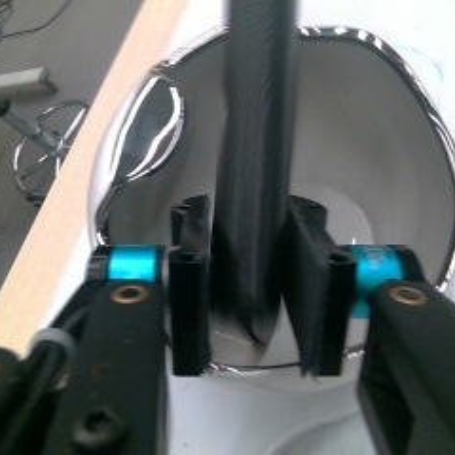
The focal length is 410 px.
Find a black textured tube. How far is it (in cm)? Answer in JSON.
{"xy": [251, 194], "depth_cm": 9.3}
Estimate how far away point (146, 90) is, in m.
0.136
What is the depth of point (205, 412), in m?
0.192
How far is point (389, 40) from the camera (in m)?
0.251
